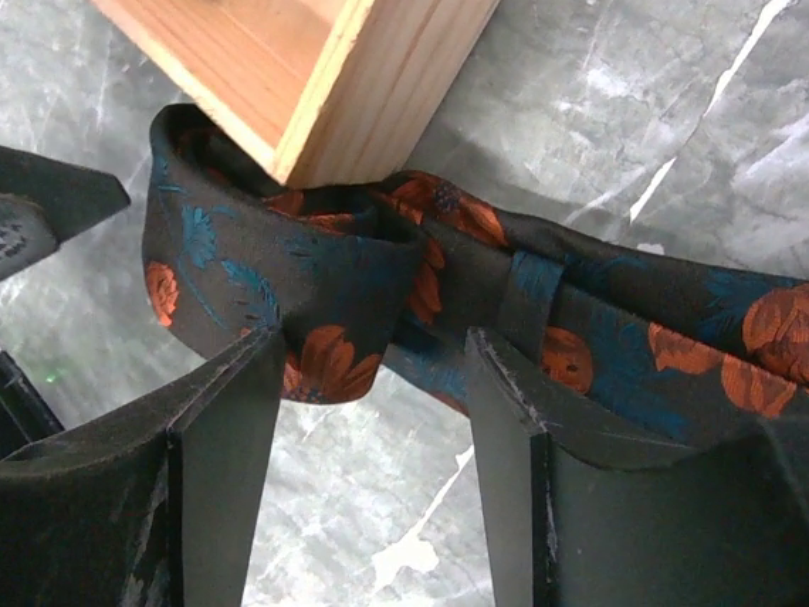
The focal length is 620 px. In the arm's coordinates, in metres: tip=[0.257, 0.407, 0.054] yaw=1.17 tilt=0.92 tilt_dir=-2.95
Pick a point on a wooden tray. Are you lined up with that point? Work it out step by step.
Wooden tray: pixel (308, 24)
Spot straight below the gripper: (391, 334)
Offset right in the image: about -0.051 m
Offset up in the image: about 0.086 m
Image right, in the arm's axes = (cos(yaw), sin(yaw)) = (cos(1.17), sin(1.17)) = (0.390, 0.921)
Image up, in the arm's axes = (-sin(yaw), cos(yaw)) = (-0.921, 0.390)
Move = offset right * image right + offset up * image up = -0.051 * (0.390, 0.921) + 0.086 * (-0.921, 0.390) = (-0.099, -0.013) m
Goal = tip + move = (0.257, 0.407) + (-0.099, -0.013) = (0.158, 0.394) m
Distance to move = sqrt((-0.099)^2 + (-0.013)^2) = 0.100 m
Lined up (within 0.02 m)? 0.100 >= 0.02, so no
